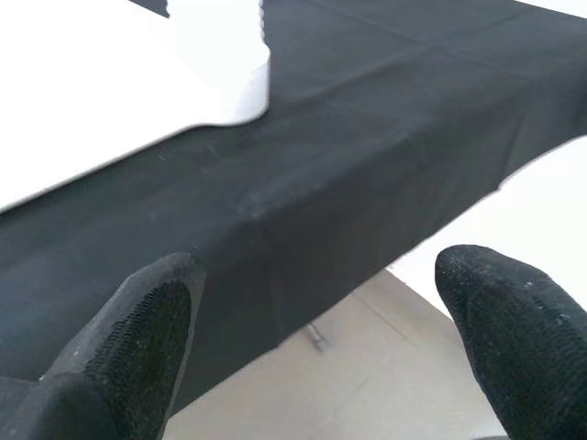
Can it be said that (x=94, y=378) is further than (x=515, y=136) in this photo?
No

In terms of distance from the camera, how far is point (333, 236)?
257 millimetres

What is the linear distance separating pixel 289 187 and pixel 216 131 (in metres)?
0.08

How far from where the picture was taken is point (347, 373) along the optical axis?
34.02 inches

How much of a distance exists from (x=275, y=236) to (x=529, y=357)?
164mm

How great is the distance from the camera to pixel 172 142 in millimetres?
250

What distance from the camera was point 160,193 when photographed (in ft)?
0.71

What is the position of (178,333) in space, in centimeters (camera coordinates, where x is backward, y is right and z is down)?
(-8.2, -2.6, 2.5)

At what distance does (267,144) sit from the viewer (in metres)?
0.25

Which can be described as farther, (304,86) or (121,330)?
(304,86)

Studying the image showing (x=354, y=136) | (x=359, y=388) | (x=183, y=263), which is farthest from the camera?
(x=359, y=388)

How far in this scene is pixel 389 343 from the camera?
0.91 m

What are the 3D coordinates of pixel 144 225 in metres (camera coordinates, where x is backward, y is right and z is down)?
(-0.198, -0.080, 0.003)

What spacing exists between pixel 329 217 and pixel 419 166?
91 mm

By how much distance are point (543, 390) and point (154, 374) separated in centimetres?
7.0

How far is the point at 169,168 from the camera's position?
23.2 centimetres

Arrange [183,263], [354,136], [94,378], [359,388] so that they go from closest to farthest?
1. [94,378]
2. [183,263]
3. [354,136]
4. [359,388]

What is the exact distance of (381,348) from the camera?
0.90 meters

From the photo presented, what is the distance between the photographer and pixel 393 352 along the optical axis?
89.7 centimetres

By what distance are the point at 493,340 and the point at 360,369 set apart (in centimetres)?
86.4

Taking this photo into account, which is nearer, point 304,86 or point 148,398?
point 148,398

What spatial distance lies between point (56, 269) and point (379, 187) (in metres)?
0.20

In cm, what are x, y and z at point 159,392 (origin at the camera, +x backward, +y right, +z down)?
(-7.1, -2.6, 3.3)
